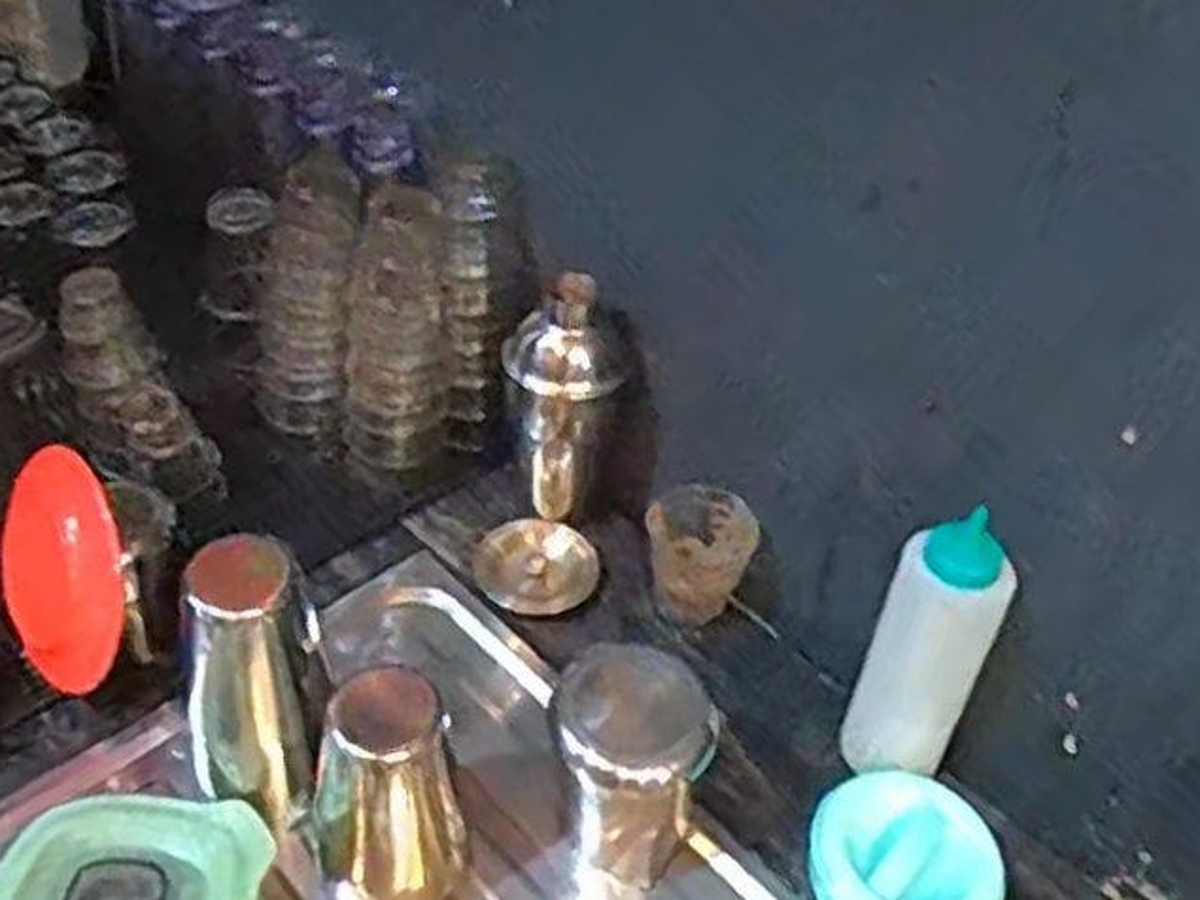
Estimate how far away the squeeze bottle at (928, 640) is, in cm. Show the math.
Edges: (983, 504), (886, 770)
Real span ≈ 16.2 cm
Apparent span = √((983 − 886)² + (770 − 504)²) = 283 px
Focal length ≈ 1230 px
Depth = focal length × real span / apparent span = 1230 × 16.2 / 283 = 70.4 cm
